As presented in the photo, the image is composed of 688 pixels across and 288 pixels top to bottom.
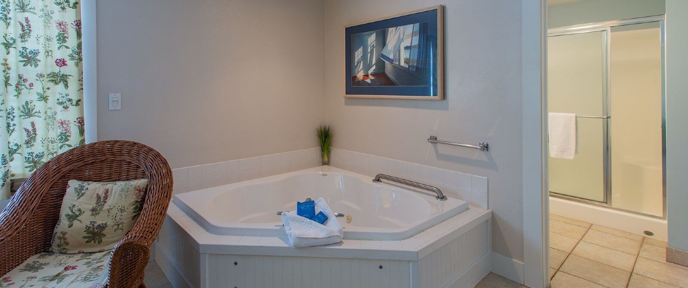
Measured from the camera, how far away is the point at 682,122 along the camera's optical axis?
2.38m

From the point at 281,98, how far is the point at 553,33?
2726 mm

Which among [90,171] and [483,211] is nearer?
[90,171]

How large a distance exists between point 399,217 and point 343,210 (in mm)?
513

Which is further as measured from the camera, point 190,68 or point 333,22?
point 333,22

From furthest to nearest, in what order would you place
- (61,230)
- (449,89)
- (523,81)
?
(449,89)
(523,81)
(61,230)

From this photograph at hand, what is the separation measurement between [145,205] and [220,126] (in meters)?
1.04

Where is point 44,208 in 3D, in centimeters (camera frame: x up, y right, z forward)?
(-31, -146, 184)

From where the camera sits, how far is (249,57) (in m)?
2.93

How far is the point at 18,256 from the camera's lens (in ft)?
5.44

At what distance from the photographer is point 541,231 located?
2.19 m

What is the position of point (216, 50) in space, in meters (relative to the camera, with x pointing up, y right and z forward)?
(0.68, -0.93, 2.75)

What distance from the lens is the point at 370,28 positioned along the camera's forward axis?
3.02m

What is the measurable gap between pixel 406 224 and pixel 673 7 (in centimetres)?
216

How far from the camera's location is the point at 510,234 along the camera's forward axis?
2.34m

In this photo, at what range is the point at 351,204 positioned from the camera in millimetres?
2984

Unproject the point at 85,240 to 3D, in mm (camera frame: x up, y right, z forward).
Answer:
(-458, -1224, 1784)

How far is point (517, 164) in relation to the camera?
224cm

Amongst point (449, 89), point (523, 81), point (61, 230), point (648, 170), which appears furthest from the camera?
point (648, 170)

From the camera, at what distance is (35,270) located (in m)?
1.60

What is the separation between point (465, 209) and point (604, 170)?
6.46ft

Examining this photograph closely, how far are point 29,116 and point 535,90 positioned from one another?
279cm

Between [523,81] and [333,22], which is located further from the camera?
[333,22]
